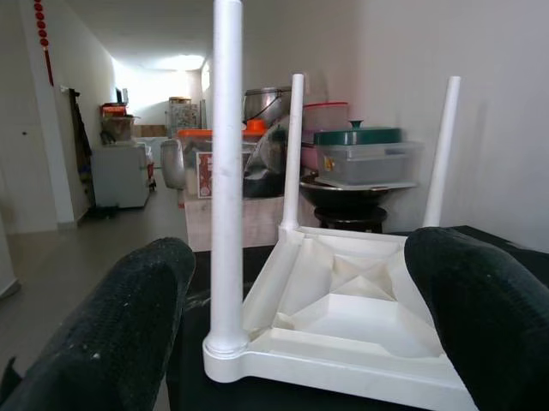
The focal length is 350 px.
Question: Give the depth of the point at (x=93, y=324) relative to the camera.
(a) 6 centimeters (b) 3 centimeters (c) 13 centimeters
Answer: (a) 6 centimeters

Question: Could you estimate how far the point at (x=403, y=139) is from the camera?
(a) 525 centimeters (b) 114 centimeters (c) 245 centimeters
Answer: (b) 114 centimeters

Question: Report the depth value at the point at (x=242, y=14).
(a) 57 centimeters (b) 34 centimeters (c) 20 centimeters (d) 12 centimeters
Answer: (b) 34 centimeters

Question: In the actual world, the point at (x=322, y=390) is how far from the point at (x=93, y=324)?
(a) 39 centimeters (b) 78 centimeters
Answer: (a) 39 centimeters

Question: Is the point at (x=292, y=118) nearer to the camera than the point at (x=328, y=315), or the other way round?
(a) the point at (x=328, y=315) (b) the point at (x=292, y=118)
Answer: (a) the point at (x=328, y=315)

